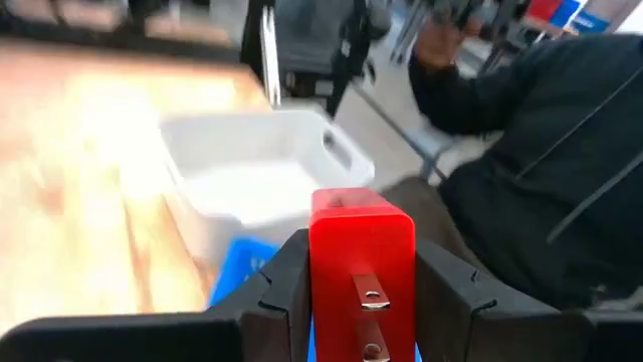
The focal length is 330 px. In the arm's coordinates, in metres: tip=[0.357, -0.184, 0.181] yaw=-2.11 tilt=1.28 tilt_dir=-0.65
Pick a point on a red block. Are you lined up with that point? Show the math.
Red block: at (362, 251)
Going straight down, the gripper lands at: (354, 241)
Gap right in the picture ≈ -0.006 m, after correcting for the viewing angle (in raw pixels, the point is right of the landing spot)
Gap up in the picture ≈ -0.020 m
Picture right, in the arm's axes = (cos(yaw), sin(yaw)) = (cos(-2.11), sin(-2.11)) = (-0.513, -0.858)
Picture up, in the arm's axes = (-sin(yaw), cos(yaw)) = (0.858, -0.513)
Move = gap right * picture right + gap up * picture up = -0.006 * (-0.513, -0.858) + (-0.020) * (0.858, -0.513) = (-0.014, 0.015) m
Goal = tip + move = (0.357, -0.184) + (-0.014, 0.015) = (0.343, -0.169) m
Distance to move = sqrt((-0.014)^2 + 0.015^2) = 0.021 m
Lined up (within 0.02 m)? 0.021 >= 0.02, so no
